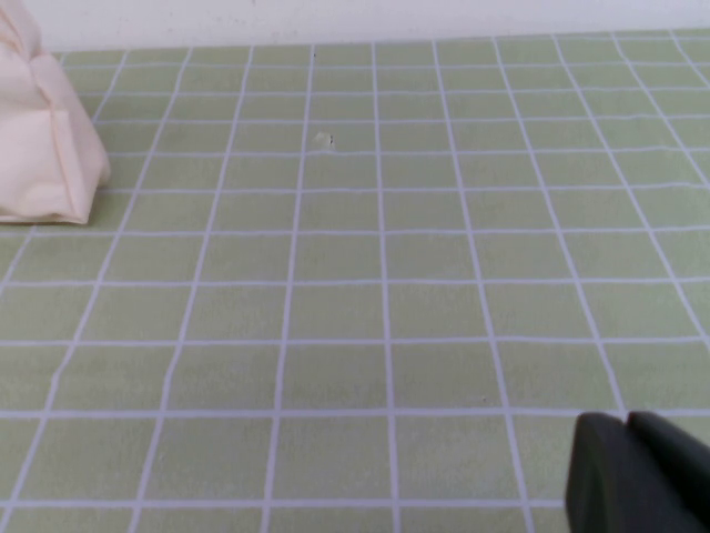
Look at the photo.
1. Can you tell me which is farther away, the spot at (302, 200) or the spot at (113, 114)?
The spot at (113, 114).
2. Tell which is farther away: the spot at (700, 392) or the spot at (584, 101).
The spot at (584, 101).
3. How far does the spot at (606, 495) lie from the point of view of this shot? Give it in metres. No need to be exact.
Approx. 0.09 metres.
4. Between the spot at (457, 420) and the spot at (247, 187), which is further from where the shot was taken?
The spot at (247, 187).
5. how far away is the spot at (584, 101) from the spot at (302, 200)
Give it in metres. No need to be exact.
Approx. 0.26 metres.
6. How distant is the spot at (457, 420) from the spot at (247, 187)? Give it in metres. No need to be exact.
Approx. 0.23 metres.
